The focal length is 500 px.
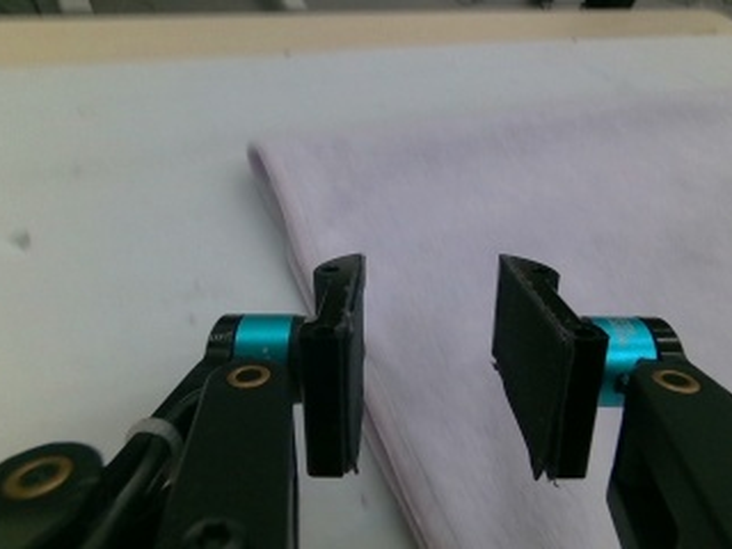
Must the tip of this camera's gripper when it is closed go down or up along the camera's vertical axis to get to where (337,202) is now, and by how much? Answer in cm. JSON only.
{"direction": "up", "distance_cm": 3.5}

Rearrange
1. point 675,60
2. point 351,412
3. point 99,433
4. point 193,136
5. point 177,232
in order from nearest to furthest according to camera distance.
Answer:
point 351,412 → point 99,433 → point 177,232 → point 193,136 → point 675,60

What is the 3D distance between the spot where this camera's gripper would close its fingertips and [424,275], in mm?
64

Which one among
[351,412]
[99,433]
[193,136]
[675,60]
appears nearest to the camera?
[351,412]

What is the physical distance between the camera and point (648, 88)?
1.002 feet

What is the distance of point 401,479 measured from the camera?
0.132 metres

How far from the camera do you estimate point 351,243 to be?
0.585 ft

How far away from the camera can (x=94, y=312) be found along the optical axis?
0.144m

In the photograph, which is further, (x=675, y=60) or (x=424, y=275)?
(x=675, y=60)

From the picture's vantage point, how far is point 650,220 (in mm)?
223

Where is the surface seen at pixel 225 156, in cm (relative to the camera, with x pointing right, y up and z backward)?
(-5.4, 4.5, -19.3)

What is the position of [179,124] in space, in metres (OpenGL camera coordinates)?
(-0.074, 0.059, -0.199)

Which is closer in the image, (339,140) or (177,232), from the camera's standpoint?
(177,232)

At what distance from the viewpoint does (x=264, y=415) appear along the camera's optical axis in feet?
0.203

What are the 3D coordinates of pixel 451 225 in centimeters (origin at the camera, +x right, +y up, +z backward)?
(3.4, 1.9, -19.5)

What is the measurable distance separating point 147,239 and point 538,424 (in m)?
0.134

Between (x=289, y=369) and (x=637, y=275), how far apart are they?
172 mm

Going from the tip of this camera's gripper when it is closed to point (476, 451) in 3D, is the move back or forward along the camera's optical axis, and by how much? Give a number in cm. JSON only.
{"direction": "forward", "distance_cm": 2.7}

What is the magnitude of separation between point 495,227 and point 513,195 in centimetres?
2.5

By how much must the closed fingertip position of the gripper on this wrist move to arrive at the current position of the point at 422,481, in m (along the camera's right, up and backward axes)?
(0.002, -0.048, -0.019)

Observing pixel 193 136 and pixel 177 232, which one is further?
pixel 193 136

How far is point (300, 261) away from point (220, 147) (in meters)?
0.063

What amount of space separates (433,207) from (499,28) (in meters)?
0.230

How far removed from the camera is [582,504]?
0.137 metres

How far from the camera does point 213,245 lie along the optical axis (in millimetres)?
166

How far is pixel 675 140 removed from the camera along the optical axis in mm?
272
